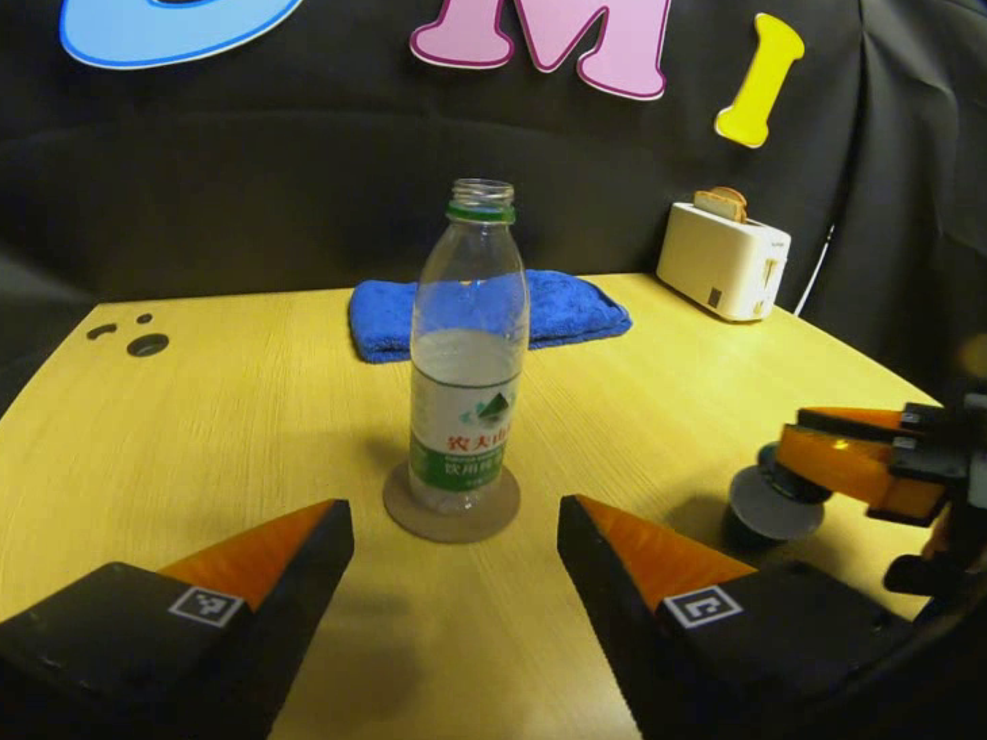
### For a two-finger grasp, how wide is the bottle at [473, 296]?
about 6.0 centimetres

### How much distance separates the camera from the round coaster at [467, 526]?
about 25.7 centimetres

